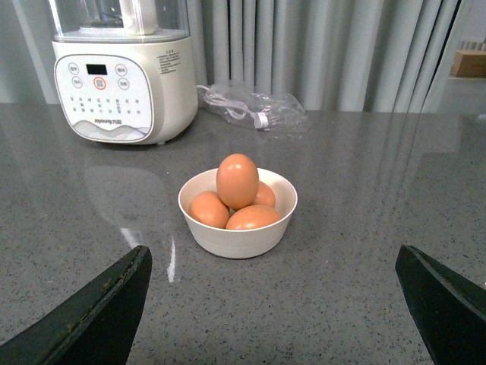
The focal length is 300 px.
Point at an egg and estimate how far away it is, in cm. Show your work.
Position in the image: (237, 175)
Edge pixels: (237, 153), (237, 209)
Apparent span = 209 - 153 = 56 px
True span ~ 5.3 cm
Distance from the camera = focal length * true span / apparent span = 300 * 5.3 / 56 = 28.4 cm
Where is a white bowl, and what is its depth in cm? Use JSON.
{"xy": [228, 243], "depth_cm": 26.7}
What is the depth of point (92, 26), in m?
0.47
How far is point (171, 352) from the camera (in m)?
0.21
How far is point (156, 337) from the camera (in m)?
0.22
